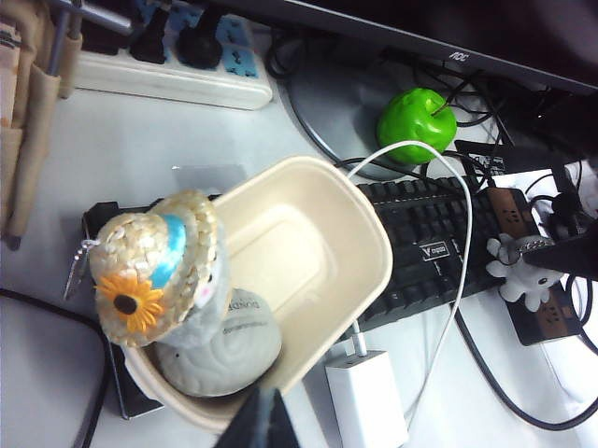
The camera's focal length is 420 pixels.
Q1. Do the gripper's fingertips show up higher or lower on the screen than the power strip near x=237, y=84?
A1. Lower

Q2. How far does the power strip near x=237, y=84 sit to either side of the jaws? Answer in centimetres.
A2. left by 5.7

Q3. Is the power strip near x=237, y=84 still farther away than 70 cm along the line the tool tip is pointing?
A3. No

